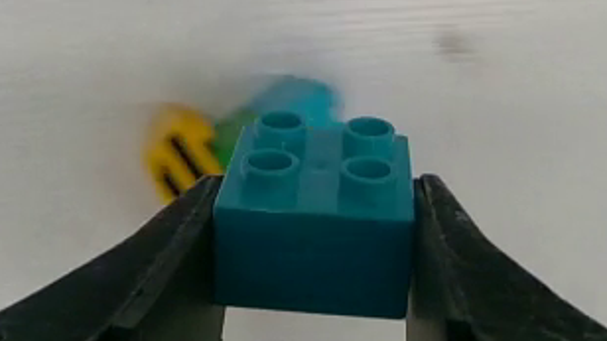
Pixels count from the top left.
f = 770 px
[INFO] the teal lego at x=316, y=202 grip opening: 3cm.
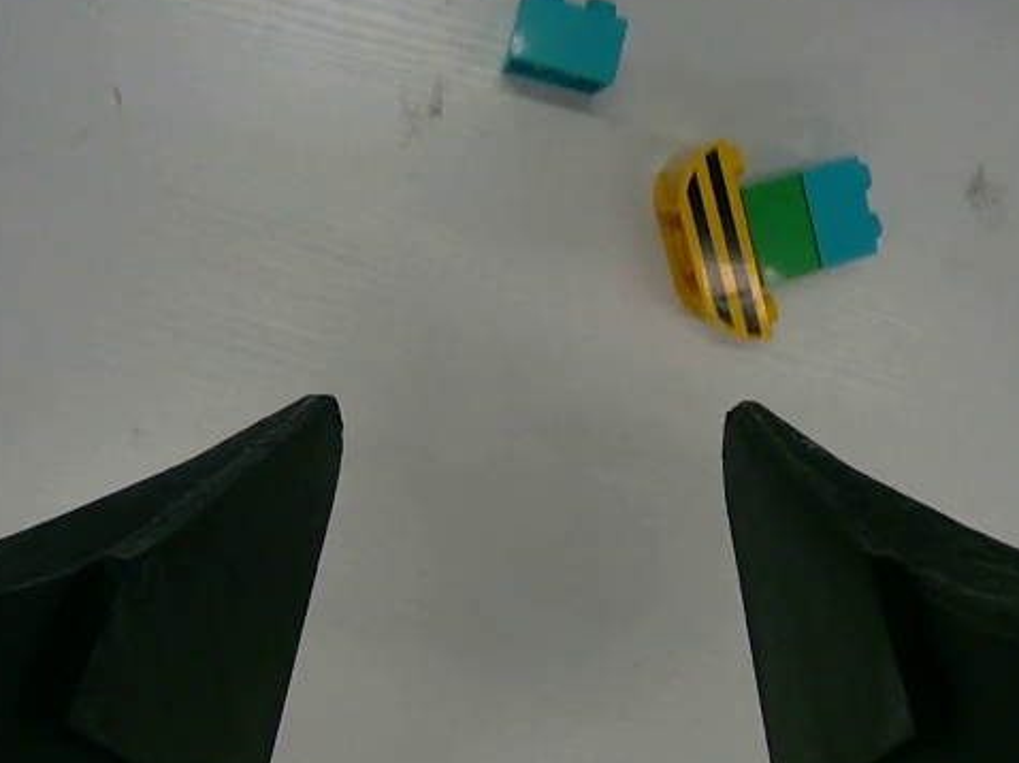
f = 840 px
[INFO] the green brick grip opening: 2cm.
